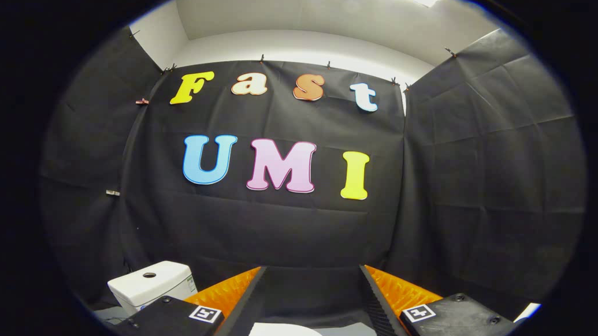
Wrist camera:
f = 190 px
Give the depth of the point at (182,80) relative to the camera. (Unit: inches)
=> approximately 41 in
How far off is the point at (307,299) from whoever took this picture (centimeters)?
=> approximately 85 cm
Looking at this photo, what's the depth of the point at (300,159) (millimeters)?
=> approximately 1005 mm
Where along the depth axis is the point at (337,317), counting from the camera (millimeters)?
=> approximately 844 mm
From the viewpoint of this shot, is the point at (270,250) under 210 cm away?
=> yes
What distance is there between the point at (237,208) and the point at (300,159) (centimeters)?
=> approximately 45 cm
